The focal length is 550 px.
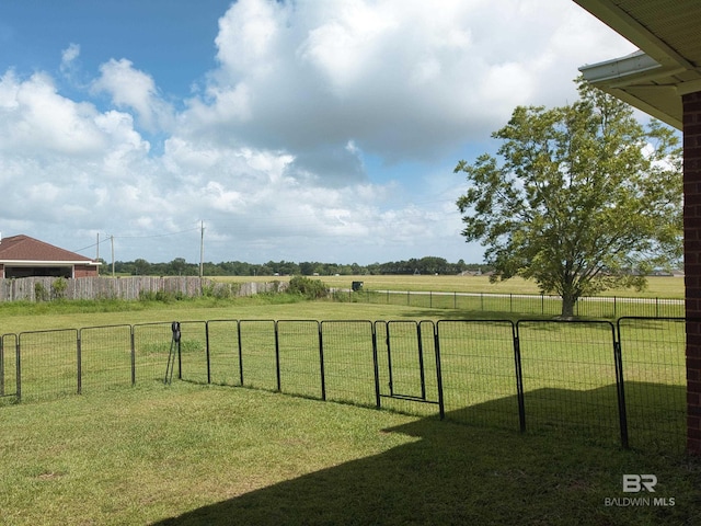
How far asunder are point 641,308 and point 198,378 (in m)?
27.6

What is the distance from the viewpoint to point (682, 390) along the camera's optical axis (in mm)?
8938

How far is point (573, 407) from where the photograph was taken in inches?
311

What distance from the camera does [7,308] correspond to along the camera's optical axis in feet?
94.7

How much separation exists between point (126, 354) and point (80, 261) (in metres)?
33.8

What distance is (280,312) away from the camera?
31.0 metres

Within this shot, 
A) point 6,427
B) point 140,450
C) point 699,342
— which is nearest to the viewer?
point 699,342

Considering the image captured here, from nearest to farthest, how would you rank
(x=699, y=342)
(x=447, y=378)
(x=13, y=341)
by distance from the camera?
(x=699, y=342) → (x=447, y=378) → (x=13, y=341)

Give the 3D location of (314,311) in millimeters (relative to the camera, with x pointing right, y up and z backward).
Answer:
(-2029, -2778, -31594)

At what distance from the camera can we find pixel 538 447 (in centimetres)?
577

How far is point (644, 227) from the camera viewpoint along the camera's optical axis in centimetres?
2488

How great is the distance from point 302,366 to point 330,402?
3.96 meters

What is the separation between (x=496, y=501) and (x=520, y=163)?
25971 millimetres

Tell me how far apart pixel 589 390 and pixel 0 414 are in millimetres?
9166

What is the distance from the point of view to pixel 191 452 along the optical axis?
19.6 feet

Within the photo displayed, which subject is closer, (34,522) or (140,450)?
(34,522)

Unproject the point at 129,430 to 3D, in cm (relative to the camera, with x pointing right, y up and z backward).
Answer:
(-278, -211, -699)

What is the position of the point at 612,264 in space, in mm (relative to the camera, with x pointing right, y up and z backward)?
(12207, -76, -25797)

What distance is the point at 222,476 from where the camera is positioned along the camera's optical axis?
5215mm

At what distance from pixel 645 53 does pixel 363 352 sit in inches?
424

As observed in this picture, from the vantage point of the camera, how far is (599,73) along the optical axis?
5.25 meters

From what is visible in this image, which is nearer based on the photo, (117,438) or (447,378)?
(117,438)

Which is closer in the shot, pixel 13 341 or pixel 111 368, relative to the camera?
pixel 111 368
